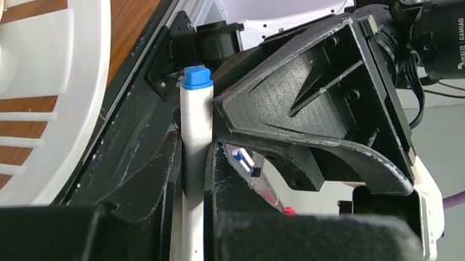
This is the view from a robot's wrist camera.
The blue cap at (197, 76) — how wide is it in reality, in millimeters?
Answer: 10 millimeters
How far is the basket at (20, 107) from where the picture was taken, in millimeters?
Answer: 259 millimeters
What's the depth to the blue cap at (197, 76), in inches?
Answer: 5 inches
